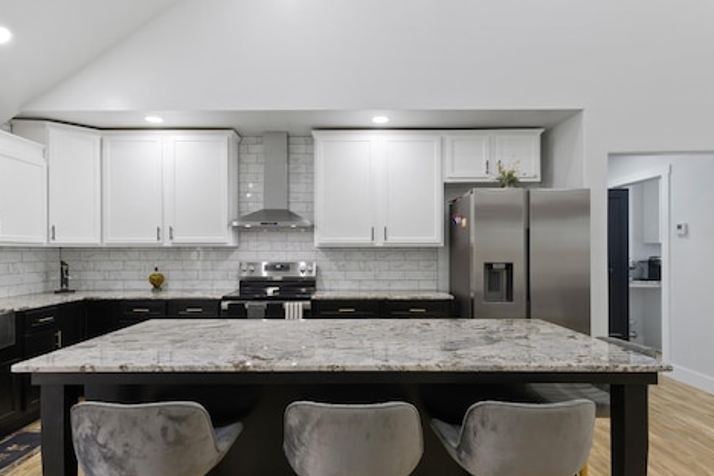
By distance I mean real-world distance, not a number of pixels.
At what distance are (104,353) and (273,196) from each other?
10.6 feet

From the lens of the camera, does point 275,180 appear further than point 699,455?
Yes

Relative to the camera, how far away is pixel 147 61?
4.24m

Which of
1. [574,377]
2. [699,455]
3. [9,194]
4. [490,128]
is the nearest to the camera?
[574,377]

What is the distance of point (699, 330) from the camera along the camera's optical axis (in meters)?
4.89

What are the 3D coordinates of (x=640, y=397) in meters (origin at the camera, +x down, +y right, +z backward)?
(0.58, 1.02, -1.79)

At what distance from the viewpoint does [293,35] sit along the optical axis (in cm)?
428

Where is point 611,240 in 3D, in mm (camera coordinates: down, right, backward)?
(39, 3598, -7086)

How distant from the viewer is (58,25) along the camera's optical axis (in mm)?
3761

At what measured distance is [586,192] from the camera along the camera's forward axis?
4113 mm

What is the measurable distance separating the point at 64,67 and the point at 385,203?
3.00m

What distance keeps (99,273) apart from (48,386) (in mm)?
3742

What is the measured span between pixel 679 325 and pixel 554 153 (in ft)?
7.50

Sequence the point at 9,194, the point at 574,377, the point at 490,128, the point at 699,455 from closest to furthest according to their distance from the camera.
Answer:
1. the point at 574,377
2. the point at 699,455
3. the point at 9,194
4. the point at 490,128

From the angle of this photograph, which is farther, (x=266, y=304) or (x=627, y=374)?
(x=266, y=304)

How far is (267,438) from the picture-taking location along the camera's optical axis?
81.6 inches

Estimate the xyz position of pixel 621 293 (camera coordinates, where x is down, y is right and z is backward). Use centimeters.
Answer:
(78, 368, -693)

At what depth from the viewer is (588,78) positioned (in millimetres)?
4324

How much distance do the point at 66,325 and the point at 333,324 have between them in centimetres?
284

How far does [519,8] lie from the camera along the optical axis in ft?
14.2

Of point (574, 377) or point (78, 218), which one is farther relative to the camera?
point (78, 218)

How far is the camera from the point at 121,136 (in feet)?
15.6

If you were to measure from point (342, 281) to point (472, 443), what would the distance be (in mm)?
3585
